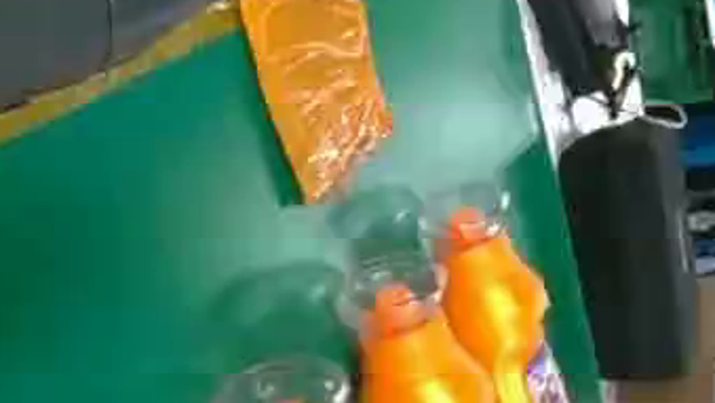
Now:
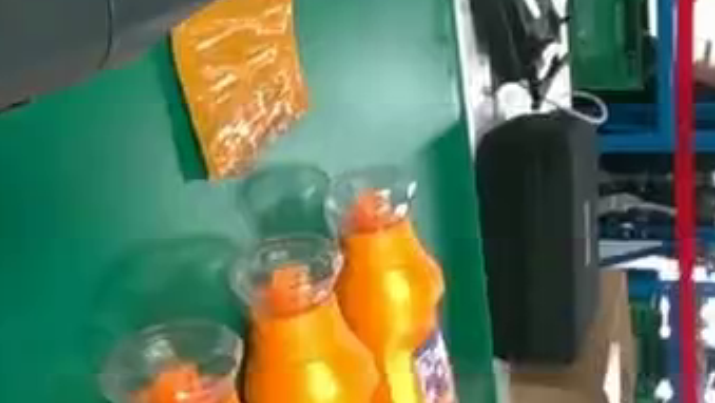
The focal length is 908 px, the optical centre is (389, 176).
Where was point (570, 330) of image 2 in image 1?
[674, 340]
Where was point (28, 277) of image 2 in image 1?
[142, 308]
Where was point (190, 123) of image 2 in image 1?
[282, 150]
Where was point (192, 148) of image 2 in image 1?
[286, 174]
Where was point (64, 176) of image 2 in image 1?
[167, 205]
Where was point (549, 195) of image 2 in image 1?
[637, 202]
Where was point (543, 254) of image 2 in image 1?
[638, 265]
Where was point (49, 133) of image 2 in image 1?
[150, 164]
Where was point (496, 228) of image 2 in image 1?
[587, 244]
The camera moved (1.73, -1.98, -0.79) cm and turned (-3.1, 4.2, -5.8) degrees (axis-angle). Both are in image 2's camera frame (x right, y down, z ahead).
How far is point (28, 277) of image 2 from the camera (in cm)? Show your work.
In image 1: (142, 308)
Lens distortion: small
With the camera's turn undone = (142, 308) rotated by (3.1, -4.2, 5.8) degrees = (61, 231)
Disparity in y = 231 - 277 = -46 px
Pixels from centre = 231 - 176 = 55 px
Depth = (focal length * move down - pixels from centre * move ahead) / disparity = (908 * (-1.98) - 55 * (-0.79)) / (-46) = (-1797.84 - (-43.45)) / (-46) = -1754.39 / (-46) = 38.1 cm
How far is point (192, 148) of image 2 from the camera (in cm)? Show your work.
In image 1: (286, 174)
Lens distortion: small
With the camera's turn undone = (286, 174) rotated by (3.1, -4.2, 5.8) degrees = (221, 111)
Disparity in y = 111 - 148 = -37 px
Pixels from centre = 111 - 176 = -65 px
Depth = (focal length * move down - pixels from centre * move ahead) / disparity = (908 * (-1.98) - (-65) * (-0.79)) / (-37) = (-1797.84 - 51.35) / (-37) = -1849.19 / (-37) = 50.0 cm
